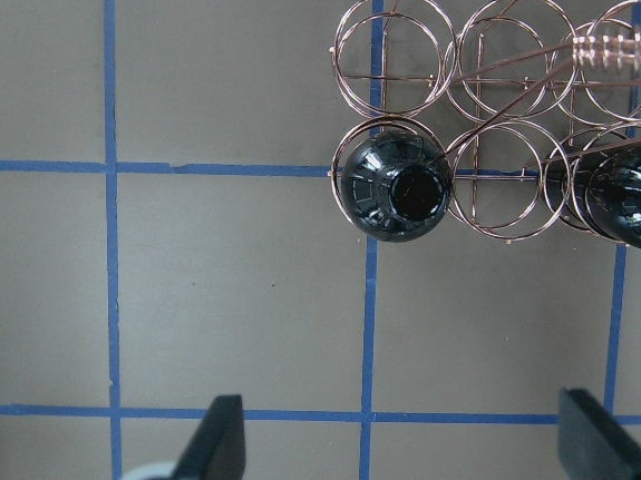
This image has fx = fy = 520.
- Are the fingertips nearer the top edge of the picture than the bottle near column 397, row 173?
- No.
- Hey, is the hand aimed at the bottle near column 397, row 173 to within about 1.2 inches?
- No.
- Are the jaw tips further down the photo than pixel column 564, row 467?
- No.
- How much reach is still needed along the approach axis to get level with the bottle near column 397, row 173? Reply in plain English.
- Looking down the gripper's axis, the fingertips are behind the bottle near column 397, row 173 by 0.075 meters.
